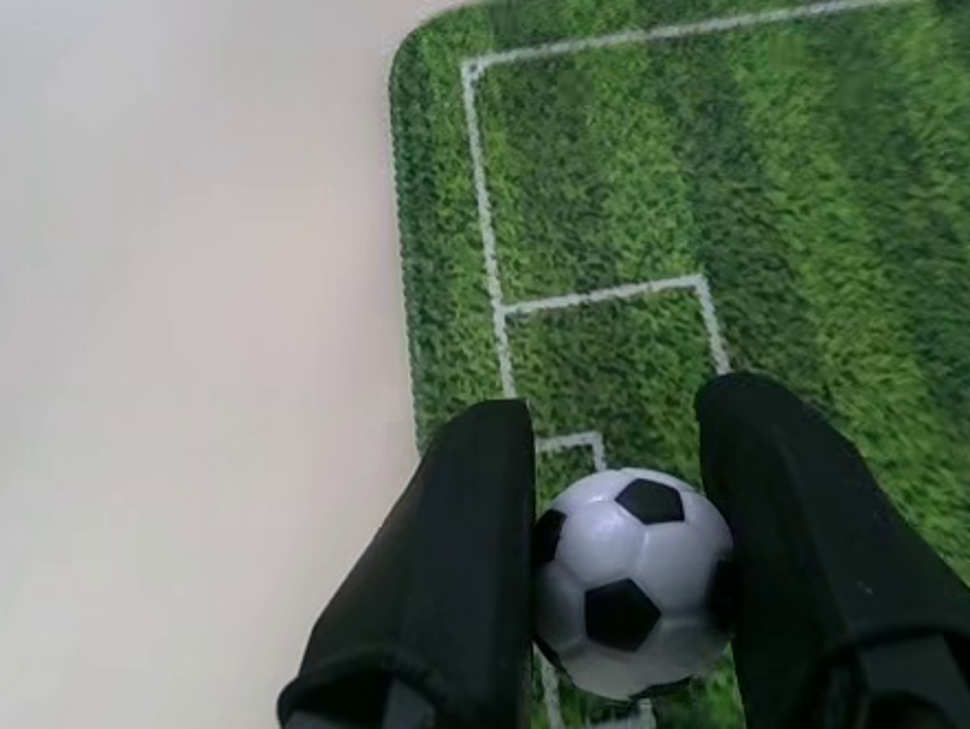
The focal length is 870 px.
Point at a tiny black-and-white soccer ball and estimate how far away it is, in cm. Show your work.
Location: (633, 587)
Edge pixels: (633, 468), (633, 697)
Size in the image = 697 - 468 = 229 px
True size ≈ 2.1 cm
Distance = focal length · true size / size in the image = 870 · 2.1 / 229 = 8.0 cm
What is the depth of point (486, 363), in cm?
12.5
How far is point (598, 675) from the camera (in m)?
0.081
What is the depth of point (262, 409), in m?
0.126
